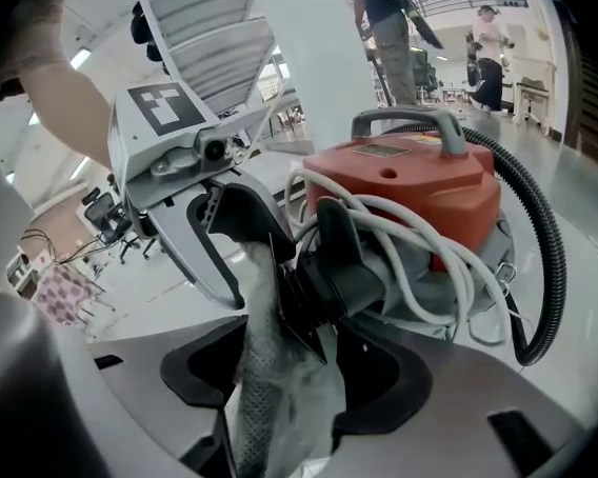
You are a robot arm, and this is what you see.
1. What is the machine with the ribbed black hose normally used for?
Vacuuming up dirt
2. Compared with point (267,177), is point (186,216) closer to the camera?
Yes
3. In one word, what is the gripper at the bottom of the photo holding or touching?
Cloth
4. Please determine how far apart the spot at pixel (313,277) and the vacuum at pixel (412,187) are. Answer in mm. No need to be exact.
86 millimeters
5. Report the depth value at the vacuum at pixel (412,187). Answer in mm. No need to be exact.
87 millimeters
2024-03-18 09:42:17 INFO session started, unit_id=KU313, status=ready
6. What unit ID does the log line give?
KU313
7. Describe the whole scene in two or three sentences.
A gripper holds a pale, textured cloth in front of a red and grey vacuum cleaner with a black hose and a loosely coiled pale cord. Another gripper-like device with a black and white square marker is on the left, near someone's arm. Behind them is a bright indoor room with a shiny floor, office chairs and people in the background.
